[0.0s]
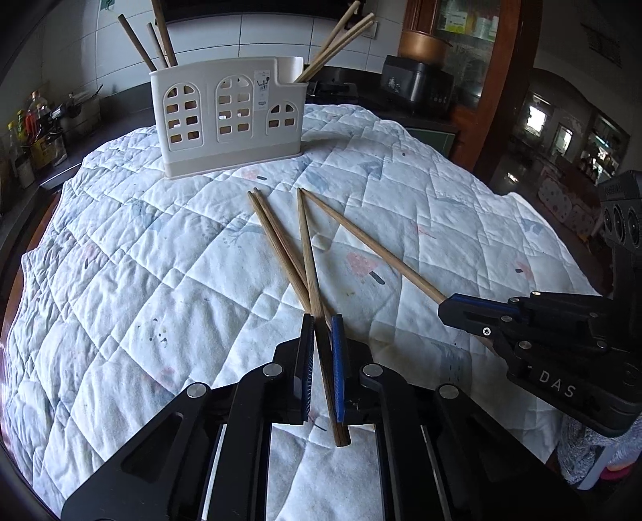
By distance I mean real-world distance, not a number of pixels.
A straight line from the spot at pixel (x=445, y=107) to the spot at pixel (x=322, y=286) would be 1.074 metres long.
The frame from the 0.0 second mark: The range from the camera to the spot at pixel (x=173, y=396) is 0.108 metres.
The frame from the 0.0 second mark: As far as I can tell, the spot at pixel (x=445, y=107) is 0.827 metres from the camera.
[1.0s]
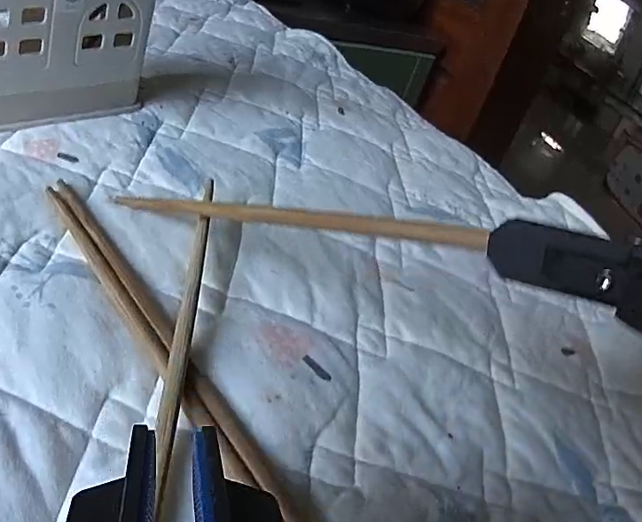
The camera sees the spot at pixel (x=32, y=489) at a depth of 0.140 metres.
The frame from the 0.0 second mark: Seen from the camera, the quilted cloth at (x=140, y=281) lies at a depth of 0.156 metres.
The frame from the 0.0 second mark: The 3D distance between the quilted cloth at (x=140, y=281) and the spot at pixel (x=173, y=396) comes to 0.098 metres.
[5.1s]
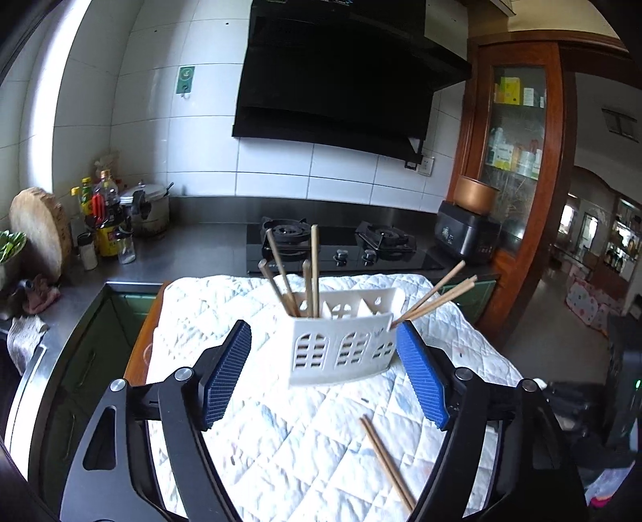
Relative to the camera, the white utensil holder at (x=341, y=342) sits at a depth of 0.320 metres.
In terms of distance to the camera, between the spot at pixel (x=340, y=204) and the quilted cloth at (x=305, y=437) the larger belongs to the spot at pixel (x=340, y=204).
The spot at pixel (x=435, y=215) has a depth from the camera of 1.330 metres.
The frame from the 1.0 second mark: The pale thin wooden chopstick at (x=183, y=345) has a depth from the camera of 0.202 metres.
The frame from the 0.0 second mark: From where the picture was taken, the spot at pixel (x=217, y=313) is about 0.150 metres away.
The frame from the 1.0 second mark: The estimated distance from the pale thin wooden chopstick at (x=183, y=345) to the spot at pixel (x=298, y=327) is 0.058 metres.
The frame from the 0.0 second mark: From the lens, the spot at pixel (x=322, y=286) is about 0.176 metres away.
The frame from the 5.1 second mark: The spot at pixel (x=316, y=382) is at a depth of 0.352 metres.
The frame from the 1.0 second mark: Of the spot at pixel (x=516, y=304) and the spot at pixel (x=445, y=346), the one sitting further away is the spot at pixel (x=516, y=304).
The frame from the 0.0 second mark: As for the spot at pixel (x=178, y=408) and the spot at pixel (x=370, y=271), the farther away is the spot at pixel (x=370, y=271).
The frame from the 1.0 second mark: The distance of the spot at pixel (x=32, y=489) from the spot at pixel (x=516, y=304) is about 0.289 metres.
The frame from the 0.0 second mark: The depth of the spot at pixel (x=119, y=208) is 0.212 metres.
